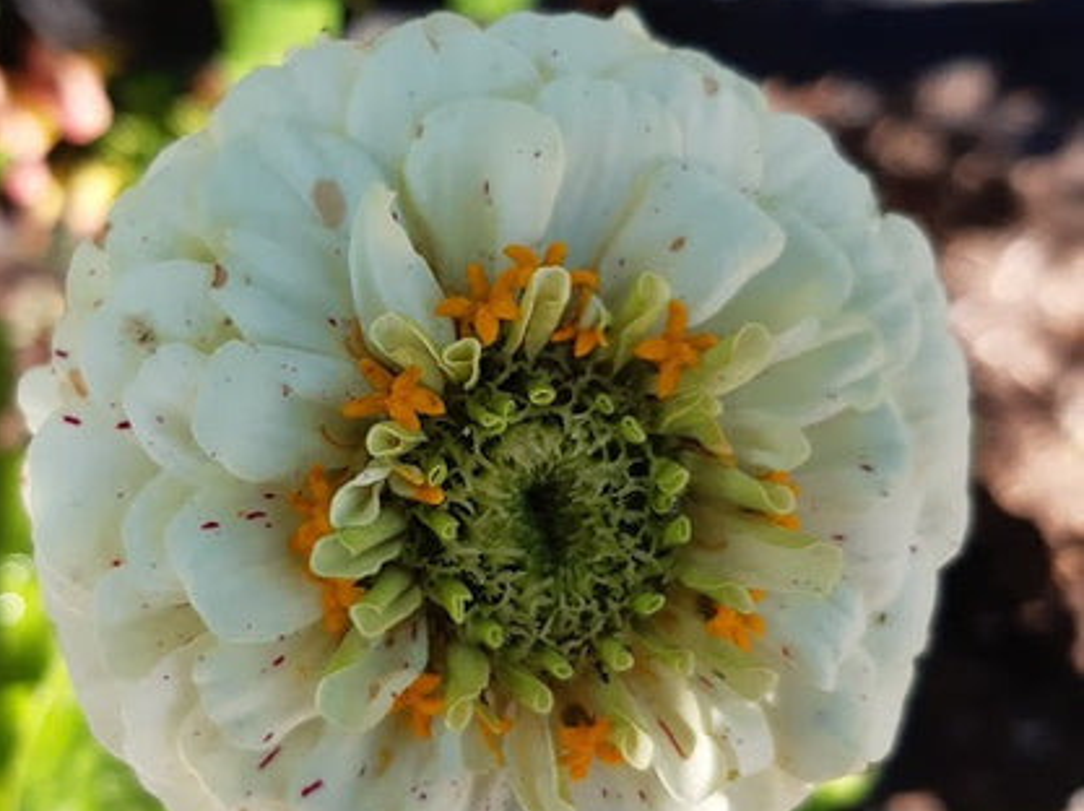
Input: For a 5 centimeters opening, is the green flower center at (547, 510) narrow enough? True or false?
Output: true
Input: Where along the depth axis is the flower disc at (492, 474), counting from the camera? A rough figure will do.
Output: 20 centimeters
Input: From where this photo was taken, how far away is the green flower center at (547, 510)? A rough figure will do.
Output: 20 centimeters
